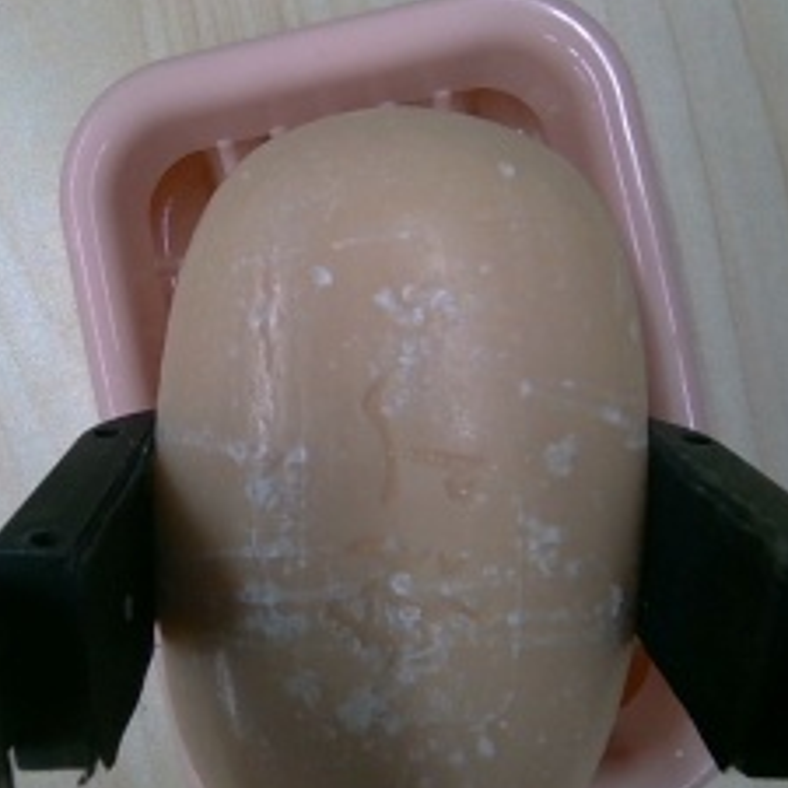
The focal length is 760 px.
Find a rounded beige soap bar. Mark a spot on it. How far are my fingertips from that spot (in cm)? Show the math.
Where the fingertips would meet: pixel (374, 450), depth: about 11.2 cm
Rounded beige soap bar: pixel (401, 436), depth: about 7.1 cm
Ahead = object depth - fingertip depth = 7.1 - 11.2 = -4.1 cm
Right of the fingertips: about -0.1 cm
Down from the fingertips: about -0.4 cm
Distance = sqrt(ahead^2 + right^2 + down^2) = sqrt((-4.1)^2 + (-0.1)^2 + (-0.4)^2) = 4.1 cm
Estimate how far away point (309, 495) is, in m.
0.072
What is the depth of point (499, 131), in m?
0.081
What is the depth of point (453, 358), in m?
0.072
